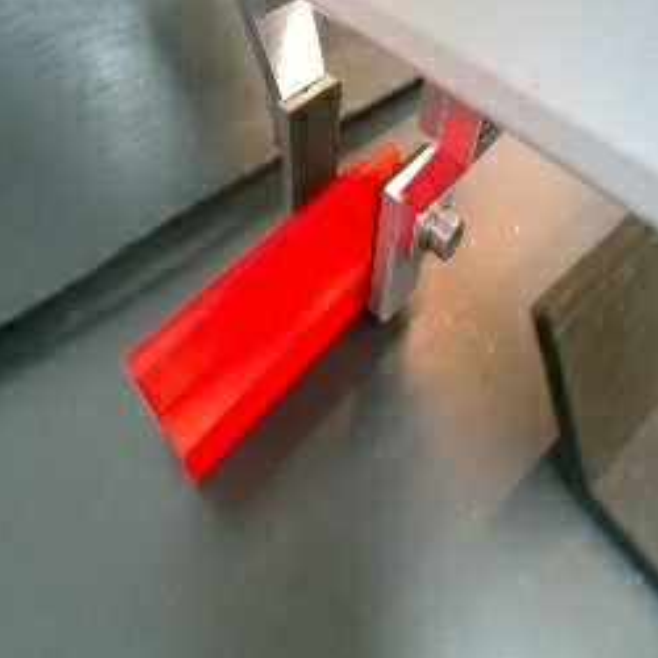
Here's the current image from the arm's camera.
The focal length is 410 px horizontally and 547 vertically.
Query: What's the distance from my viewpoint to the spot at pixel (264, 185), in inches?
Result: 7.5
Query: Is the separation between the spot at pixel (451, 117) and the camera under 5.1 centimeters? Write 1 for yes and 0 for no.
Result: 0
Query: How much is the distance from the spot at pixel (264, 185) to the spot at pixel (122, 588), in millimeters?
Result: 133
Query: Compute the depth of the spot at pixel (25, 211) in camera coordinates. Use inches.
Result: 5.8
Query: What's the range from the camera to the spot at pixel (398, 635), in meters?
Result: 0.101
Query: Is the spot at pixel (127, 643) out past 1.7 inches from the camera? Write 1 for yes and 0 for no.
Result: 1
